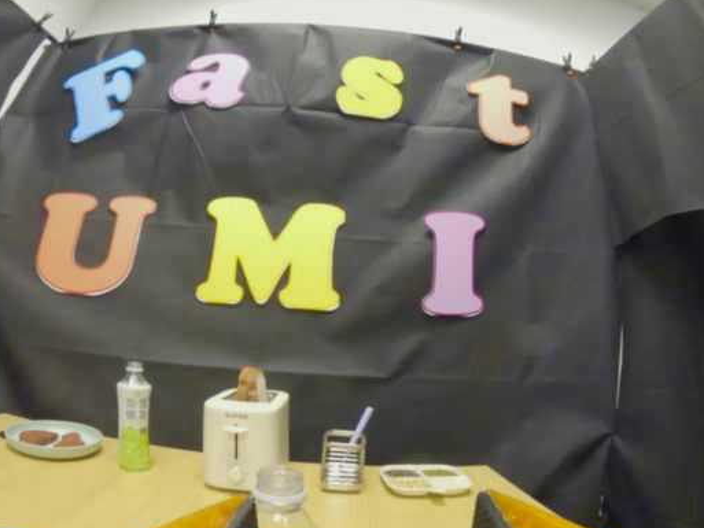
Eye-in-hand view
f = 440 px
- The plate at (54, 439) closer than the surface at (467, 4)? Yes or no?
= yes
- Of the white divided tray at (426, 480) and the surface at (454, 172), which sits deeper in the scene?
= surface at (454, 172)
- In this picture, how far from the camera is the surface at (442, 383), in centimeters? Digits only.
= 96.8
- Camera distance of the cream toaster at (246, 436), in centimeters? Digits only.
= 60.6
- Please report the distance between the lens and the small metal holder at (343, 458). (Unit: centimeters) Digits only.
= 67.7
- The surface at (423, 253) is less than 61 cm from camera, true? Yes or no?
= no
